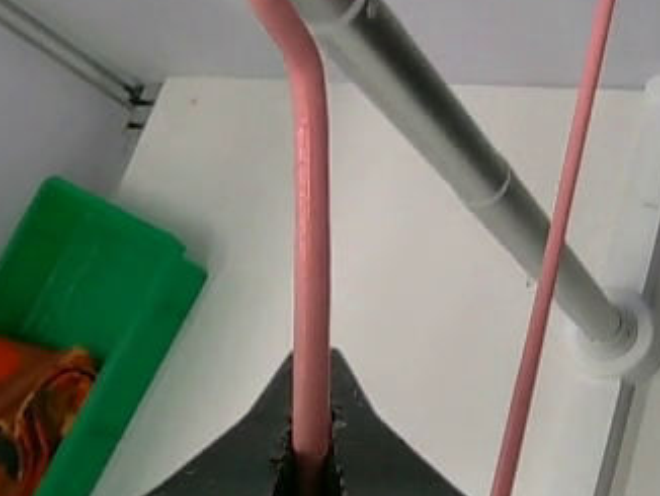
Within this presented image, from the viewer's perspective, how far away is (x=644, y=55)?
522 millimetres

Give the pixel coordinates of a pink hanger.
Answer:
(308, 223)

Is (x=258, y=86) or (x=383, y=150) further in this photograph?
(x=258, y=86)

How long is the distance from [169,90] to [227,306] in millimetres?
298

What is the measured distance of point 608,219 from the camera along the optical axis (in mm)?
540

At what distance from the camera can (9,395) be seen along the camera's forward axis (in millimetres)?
751

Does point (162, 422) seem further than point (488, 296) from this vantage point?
Yes

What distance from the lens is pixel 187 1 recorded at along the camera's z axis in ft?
2.25

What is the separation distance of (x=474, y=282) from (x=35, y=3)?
55.1 centimetres

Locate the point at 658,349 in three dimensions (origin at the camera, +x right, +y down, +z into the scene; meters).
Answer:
(0.200, 0.062, 0.480)

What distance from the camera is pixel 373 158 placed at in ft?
2.22

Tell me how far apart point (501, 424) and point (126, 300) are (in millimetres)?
412

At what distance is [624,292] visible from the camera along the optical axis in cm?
49.3

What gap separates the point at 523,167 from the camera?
594mm

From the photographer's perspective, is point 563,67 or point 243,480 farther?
point 563,67

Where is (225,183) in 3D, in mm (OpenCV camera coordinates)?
(-101, -63, 771)

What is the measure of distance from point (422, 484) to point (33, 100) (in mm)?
879

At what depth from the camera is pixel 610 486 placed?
474 millimetres
